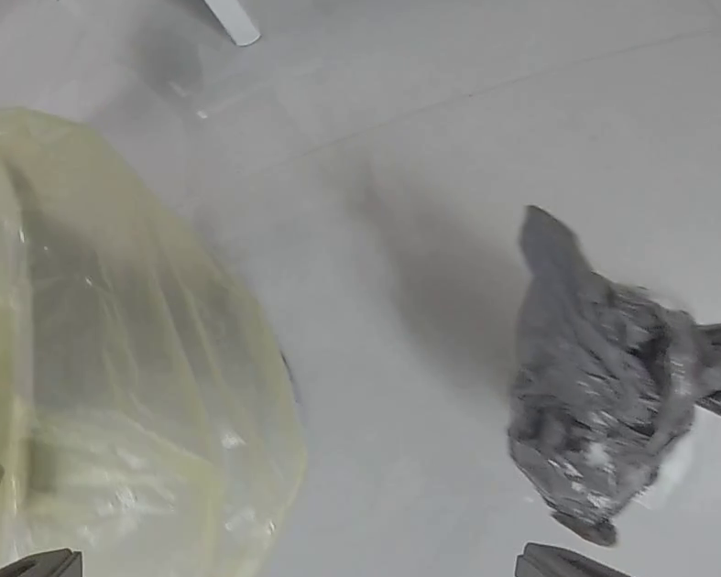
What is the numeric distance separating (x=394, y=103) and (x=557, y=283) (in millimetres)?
278

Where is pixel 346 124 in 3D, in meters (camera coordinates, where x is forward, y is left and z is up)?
(0.378, 0.009, 0.134)

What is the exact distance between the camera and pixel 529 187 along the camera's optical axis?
32.1 centimetres

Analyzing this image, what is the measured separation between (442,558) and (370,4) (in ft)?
1.50

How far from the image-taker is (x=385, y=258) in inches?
13.25

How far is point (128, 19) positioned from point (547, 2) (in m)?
0.50

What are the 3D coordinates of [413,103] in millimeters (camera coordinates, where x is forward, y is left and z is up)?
(366, -44, 145)

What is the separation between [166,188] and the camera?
419mm

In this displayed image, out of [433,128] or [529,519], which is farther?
[433,128]

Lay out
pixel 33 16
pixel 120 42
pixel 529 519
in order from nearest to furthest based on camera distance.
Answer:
pixel 529 519
pixel 120 42
pixel 33 16

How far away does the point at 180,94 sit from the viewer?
452mm

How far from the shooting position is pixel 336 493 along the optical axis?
0.30 metres

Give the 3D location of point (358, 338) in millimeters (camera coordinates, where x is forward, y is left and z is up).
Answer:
(325, 1, -34)

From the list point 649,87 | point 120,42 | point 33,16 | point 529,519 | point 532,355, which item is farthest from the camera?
point 33,16

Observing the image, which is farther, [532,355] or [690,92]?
[690,92]

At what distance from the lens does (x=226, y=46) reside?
0.45 meters

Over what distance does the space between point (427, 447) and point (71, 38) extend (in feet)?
2.36

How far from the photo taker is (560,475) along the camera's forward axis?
0.18m

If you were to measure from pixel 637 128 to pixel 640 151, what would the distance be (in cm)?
1.9

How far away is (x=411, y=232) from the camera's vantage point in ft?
1.10

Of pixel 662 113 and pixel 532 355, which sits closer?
pixel 532 355

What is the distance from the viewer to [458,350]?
304 mm

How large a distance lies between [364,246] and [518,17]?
0.770 ft
